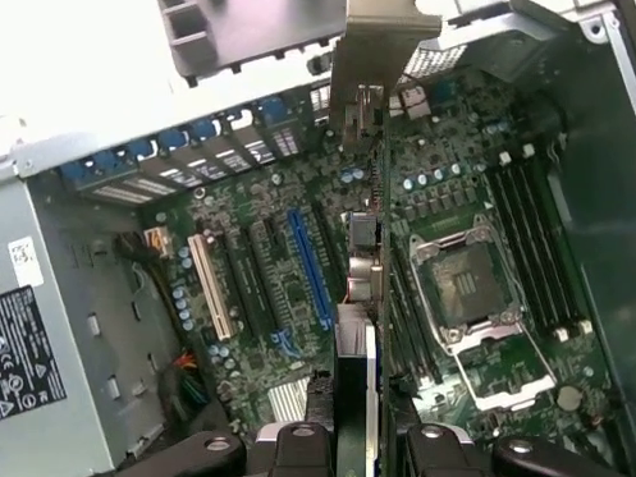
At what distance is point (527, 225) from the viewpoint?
40.6 centimetres

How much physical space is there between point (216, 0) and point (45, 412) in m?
0.346

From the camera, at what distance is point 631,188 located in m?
0.291

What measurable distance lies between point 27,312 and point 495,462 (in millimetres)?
260

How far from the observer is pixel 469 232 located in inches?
16.02

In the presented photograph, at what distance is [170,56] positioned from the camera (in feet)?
1.447

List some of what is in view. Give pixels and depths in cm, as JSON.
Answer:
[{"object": "gpu", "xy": [366, 416], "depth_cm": 13.3}, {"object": "CPU socket", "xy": [462, 290], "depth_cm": 40.7}]

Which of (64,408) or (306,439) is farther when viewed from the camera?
(64,408)

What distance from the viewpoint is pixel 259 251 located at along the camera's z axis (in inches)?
16.40

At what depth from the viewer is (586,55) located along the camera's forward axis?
0.290 m

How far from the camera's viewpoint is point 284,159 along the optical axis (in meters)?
0.417

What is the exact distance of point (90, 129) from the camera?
0.271 meters

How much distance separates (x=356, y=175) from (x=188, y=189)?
0.139 metres

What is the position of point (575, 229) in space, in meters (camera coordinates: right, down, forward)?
(0.205, -0.007, 0.393)

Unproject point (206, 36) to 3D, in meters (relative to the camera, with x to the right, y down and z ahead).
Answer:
(-0.088, -0.161, 0.400)

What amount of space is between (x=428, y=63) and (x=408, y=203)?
0.375 feet

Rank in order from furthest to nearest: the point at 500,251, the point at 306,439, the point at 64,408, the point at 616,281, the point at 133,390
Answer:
the point at 500,251
the point at 616,281
the point at 133,390
the point at 64,408
the point at 306,439

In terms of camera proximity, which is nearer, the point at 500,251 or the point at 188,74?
the point at 500,251
